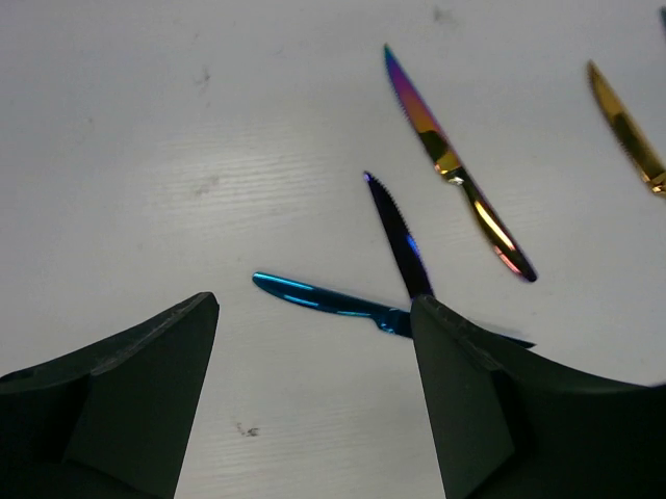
Align with the rainbow-gold knife @ column 450, row 166: left or right?

In this image, the rainbow-gold knife @ column 450, row 166 sits on the gripper's right.

Is the gripper currently to the right of the gold knife @ column 641, row 153, so that it must move left? Answer yes or no.

No.

How far should I advance the hand so its fingertips are level with the gold knife @ column 641, row 153? Use cm.

The gold knife @ column 641, row 153 lies ahead of the gripper tips, along the gripper axis, by 18.4 cm.

Going 35 cm along the direction the fingers point: short of the rainbow-gold knife @ column 450, row 166 still? Answer yes or no.

No.

